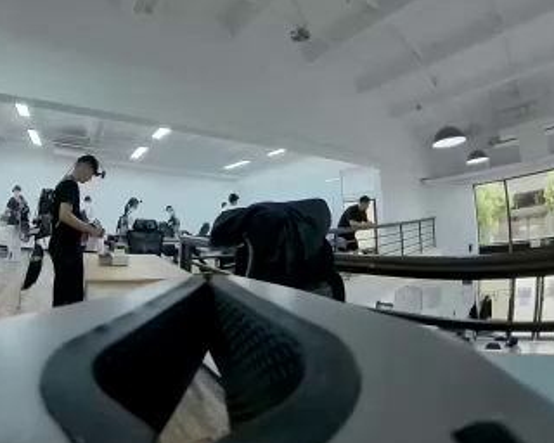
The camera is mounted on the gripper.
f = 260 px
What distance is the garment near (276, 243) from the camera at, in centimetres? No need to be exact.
About 68 centimetres
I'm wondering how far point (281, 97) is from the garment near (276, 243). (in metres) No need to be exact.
About 3.23 metres
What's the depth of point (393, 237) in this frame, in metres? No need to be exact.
About 5.77 metres
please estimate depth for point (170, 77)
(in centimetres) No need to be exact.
About 228 centimetres
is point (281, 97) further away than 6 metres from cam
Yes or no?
No
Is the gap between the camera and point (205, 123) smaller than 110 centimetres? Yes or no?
No
